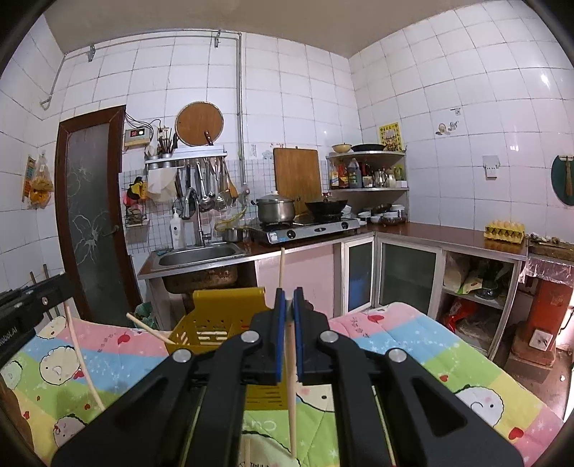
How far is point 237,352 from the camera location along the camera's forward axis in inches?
2.72

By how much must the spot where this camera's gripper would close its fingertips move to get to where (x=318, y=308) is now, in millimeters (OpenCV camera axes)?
(205, 460, 1325)

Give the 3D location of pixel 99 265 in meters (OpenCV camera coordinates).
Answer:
(-1.413, 0.222, 1.196)

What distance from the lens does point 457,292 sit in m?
1.001

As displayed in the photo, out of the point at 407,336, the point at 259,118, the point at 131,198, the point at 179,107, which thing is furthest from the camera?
the point at 259,118

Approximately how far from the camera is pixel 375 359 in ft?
0.226

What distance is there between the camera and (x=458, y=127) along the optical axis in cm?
118.7

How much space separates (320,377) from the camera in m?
0.066

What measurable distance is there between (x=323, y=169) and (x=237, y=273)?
1.231 meters

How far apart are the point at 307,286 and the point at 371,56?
2412mm

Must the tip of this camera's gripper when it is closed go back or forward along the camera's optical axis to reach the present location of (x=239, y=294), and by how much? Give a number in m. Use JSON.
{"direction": "forward", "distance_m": 0.162}

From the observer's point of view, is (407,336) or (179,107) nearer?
(407,336)

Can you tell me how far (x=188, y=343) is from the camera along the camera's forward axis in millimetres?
278

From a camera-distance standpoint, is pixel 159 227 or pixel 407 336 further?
pixel 159 227

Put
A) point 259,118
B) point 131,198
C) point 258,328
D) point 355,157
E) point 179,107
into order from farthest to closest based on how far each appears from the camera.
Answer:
point 355,157 → point 259,118 → point 179,107 → point 131,198 → point 258,328

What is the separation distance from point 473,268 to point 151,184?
7.178 ft

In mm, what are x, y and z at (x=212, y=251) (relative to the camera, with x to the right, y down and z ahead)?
(-448, 93, 1262)

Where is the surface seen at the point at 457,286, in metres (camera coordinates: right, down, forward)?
(1.032, 0.304, 1.026)

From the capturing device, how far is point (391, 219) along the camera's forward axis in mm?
1699

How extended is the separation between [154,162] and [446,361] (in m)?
1.654

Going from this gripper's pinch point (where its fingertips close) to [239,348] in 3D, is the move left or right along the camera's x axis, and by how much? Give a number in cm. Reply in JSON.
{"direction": "left", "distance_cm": 1.8}

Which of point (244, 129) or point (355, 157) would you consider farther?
point (355, 157)

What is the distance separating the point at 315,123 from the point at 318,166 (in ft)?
1.438

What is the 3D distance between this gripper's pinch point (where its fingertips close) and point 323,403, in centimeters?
23.3

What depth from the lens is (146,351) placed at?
341 mm

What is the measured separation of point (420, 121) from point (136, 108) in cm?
230.3

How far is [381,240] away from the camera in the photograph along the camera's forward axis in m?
1.467
